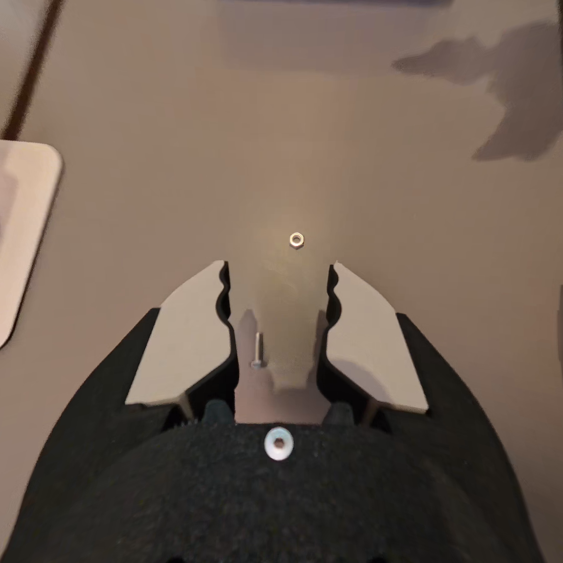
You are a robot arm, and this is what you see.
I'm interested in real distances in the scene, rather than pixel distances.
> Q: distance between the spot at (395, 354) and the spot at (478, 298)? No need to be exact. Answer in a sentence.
A string stretched from the spot at (395, 354) to the spot at (478, 298) would measure 20 cm.
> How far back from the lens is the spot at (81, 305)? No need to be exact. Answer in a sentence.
The distance between the lens and the spot at (81, 305) is 23 cm.
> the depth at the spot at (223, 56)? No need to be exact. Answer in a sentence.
The depth at the spot at (223, 56) is 27 cm.
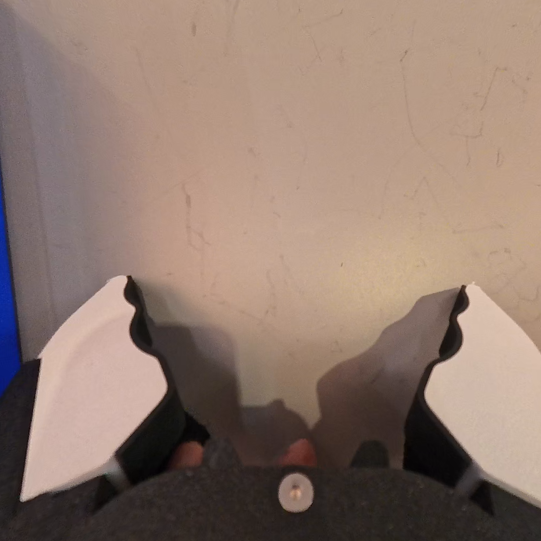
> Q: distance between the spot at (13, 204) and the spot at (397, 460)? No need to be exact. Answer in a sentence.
A string stretched from the spot at (13, 204) to the spot at (397, 460) would measure 21 cm.
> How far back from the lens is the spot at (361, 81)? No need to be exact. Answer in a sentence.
The distance between the lens and the spot at (361, 81) is 15 cm.
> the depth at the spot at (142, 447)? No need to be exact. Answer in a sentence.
The depth at the spot at (142, 447) is 6 cm.
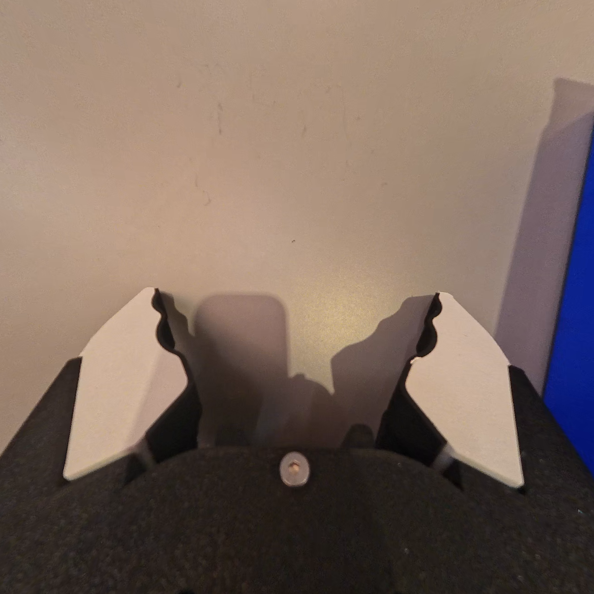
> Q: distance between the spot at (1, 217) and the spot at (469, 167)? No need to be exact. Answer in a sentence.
A string stretched from the spot at (1, 217) to the spot at (469, 167) would measure 26 cm.
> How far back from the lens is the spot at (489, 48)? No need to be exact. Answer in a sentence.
The distance between the lens and the spot at (489, 48) is 15 cm.
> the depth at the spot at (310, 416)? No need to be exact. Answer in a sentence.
The depth at the spot at (310, 416) is 13 cm.
